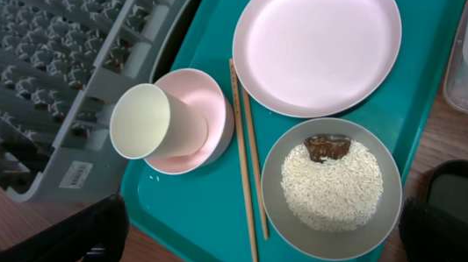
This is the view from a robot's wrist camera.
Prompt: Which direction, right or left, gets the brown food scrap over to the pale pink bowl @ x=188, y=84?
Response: Left

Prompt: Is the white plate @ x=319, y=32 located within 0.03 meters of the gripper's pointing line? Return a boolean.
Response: False

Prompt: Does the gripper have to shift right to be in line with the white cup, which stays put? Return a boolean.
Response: False

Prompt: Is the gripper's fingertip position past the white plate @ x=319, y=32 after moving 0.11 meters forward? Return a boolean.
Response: False

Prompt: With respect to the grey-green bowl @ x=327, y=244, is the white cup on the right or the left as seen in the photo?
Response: Left

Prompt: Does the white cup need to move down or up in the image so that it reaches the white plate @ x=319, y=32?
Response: Up

